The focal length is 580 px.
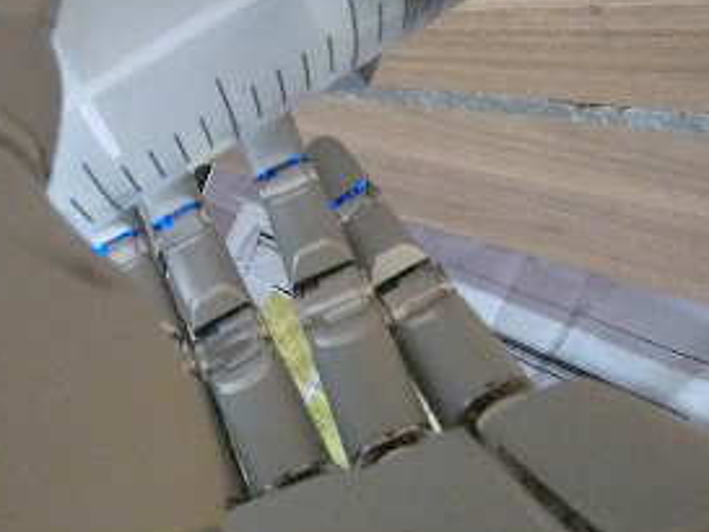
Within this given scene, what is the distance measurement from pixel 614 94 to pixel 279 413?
0.763ft

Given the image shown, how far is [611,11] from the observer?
0.24 m

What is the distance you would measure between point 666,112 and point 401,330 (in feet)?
0.71

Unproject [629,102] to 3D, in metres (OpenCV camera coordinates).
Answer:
(0.119, -0.064, 0.285)

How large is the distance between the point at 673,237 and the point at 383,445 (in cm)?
34.9

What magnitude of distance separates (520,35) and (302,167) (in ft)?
0.55

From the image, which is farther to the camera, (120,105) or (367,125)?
(367,125)

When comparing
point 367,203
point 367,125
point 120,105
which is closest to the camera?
point 120,105

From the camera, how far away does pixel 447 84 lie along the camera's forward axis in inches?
13.36

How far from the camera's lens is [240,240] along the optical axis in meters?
0.78

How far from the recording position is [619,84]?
0.28 m

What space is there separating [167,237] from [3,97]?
68 millimetres

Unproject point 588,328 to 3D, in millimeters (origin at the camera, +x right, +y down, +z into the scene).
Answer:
(195, 53, 522)

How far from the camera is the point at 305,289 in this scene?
0.423 ft

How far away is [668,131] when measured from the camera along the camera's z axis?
0.29 metres

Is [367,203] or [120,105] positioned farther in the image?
[367,203]

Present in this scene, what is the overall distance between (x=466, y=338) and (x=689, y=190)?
0.892 feet

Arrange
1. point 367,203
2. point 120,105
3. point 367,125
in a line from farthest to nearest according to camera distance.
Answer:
1. point 367,125
2. point 367,203
3. point 120,105

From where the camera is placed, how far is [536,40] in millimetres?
273

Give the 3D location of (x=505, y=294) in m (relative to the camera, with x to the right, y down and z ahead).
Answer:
(0.137, 0.028, 0.569)

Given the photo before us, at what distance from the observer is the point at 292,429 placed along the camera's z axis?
0.12m

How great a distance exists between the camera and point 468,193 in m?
0.49
